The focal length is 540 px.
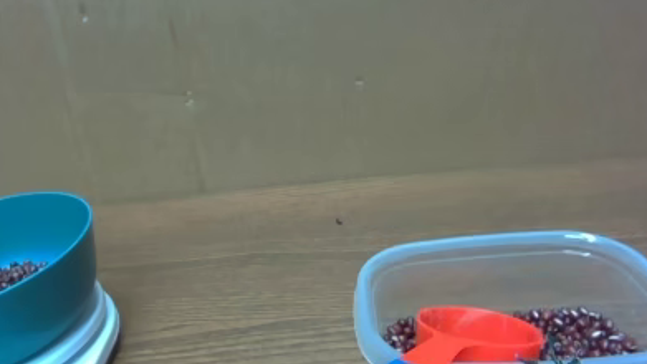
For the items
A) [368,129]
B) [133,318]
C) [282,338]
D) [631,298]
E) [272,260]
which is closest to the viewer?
[631,298]

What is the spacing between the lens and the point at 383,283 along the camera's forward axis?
333mm

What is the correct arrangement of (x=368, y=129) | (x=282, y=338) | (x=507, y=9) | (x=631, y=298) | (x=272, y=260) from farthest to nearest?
(x=368, y=129) > (x=507, y=9) > (x=272, y=260) > (x=282, y=338) > (x=631, y=298)

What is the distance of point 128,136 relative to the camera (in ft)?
2.03

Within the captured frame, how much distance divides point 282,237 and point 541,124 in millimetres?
307

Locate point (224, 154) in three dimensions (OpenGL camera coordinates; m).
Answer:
(-0.118, 0.032, -0.627)

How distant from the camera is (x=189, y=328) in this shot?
0.40 metres

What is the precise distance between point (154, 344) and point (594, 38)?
0.51m

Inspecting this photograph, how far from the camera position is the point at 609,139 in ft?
2.01

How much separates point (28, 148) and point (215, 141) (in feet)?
0.78

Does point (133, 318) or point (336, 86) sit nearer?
point (133, 318)

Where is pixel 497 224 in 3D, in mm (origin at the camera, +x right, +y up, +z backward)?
(154, -39, -506)

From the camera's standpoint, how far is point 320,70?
0.59m

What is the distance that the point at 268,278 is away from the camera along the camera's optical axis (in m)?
0.46

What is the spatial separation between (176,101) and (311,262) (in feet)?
0.85

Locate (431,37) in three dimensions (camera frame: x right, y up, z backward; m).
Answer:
(0.108, 0.148, -0.575)

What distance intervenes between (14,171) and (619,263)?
0.64m

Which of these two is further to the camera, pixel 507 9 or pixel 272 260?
pixel 507 9

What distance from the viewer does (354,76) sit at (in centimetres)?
59.1

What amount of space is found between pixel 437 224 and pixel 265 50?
25.6 cm

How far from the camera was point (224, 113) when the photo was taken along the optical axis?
60.8 centimetres

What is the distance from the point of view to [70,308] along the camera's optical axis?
33.4 cm
